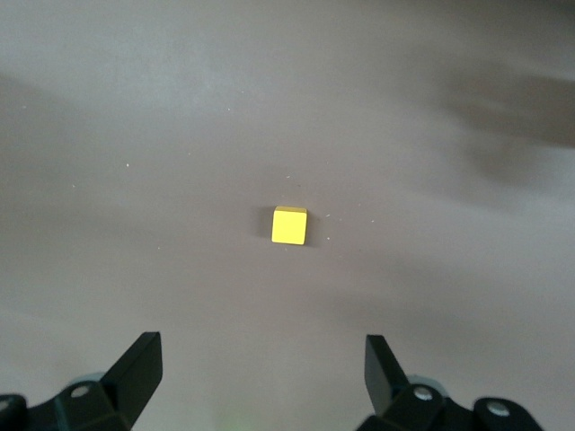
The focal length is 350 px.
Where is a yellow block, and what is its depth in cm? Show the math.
Position in the image: (290, 220)
Opposite edges: (287, 242), (291, 208)
Apparent size = √((291 − 287)² + (242 − 208)²) = 34 px
Real size ≈ 5.3 cm
Depth = focal length × real size ÷ apparent size = 350 × 5.3 ÷ 34 = 54.6 cm
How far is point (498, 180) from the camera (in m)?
0.543
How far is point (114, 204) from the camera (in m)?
0.582
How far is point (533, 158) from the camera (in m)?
0.534
